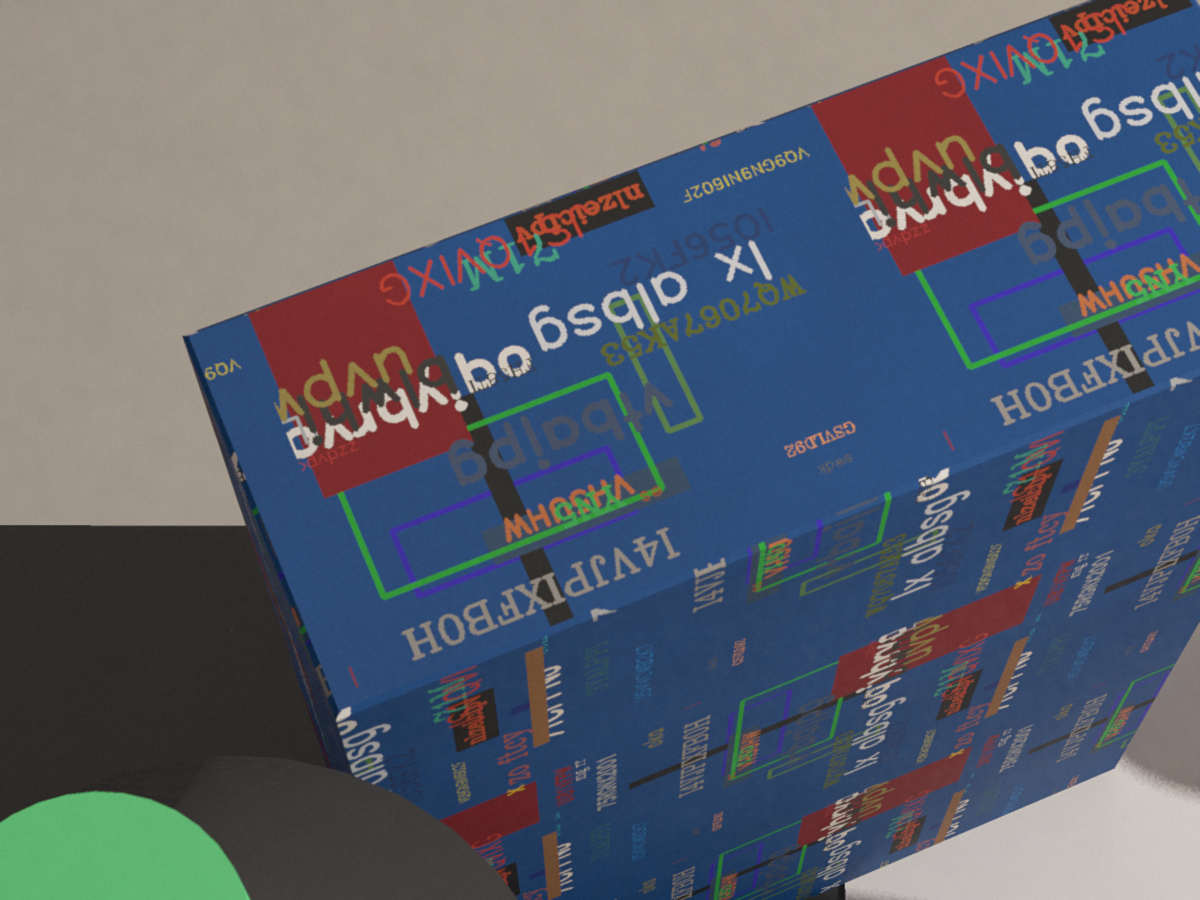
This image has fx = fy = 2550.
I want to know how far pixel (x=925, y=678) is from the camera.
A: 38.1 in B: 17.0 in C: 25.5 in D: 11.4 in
B
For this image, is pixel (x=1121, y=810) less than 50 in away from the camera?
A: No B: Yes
B
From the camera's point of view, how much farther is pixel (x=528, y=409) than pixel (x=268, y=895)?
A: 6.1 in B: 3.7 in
B
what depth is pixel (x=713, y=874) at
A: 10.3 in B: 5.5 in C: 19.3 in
C
